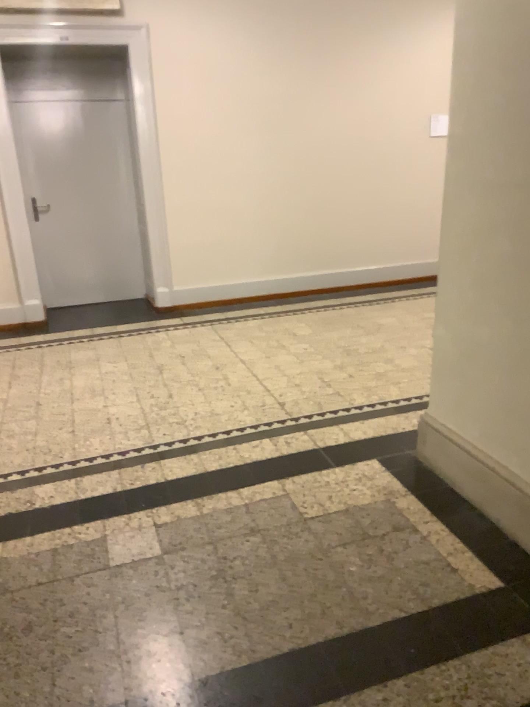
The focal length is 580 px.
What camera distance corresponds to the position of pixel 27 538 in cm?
238

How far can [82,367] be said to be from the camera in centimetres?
428

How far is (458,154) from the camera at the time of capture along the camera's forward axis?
231 cm

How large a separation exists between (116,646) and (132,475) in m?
1.04

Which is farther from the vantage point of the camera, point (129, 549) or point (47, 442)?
point (47, 442)

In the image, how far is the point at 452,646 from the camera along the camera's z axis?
5.92 ft

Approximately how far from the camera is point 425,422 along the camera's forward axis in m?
2.82

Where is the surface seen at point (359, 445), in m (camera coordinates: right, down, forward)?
(0.50, 0.52, 3.03)

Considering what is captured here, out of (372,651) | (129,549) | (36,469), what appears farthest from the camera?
(36,469)

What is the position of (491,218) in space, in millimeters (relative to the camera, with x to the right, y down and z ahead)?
(862, -483, 2199)

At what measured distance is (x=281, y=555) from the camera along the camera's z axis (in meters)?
2.23

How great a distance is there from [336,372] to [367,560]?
74.8 inches

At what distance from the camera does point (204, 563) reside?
2203 mm

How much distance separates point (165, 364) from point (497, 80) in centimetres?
290

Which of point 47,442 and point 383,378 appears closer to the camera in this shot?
point 47,442

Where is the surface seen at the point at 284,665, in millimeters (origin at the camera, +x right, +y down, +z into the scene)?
(62, 969, 1759)

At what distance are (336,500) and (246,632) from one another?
32.4 inches

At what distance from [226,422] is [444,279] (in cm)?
146

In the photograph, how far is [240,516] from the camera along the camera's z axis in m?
2.48

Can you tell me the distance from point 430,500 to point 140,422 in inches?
66.1

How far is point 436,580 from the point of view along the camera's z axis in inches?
81.7

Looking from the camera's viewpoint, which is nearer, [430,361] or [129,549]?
[129,549]

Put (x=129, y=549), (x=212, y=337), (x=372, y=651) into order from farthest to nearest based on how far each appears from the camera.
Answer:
(x=212, y=337)
(x=129, y=549)
(x=372, y=651)
